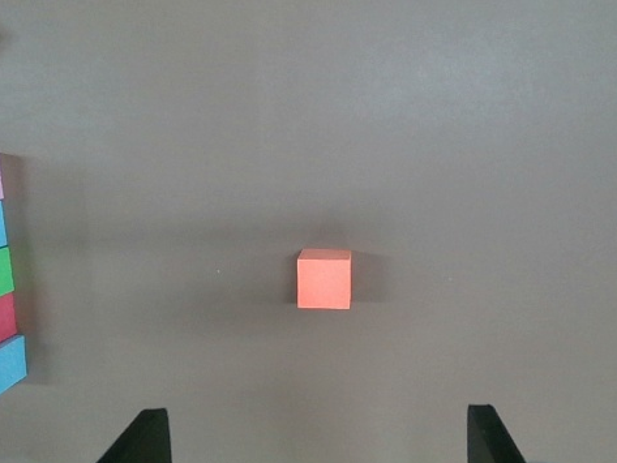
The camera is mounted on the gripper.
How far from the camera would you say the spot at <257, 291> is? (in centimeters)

66.7 cm.

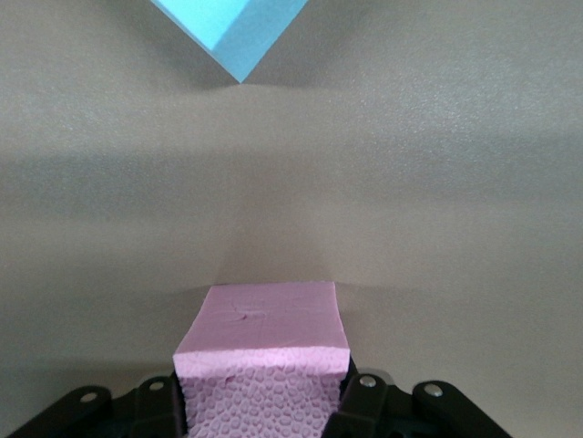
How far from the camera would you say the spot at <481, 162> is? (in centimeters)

16.2 cm.

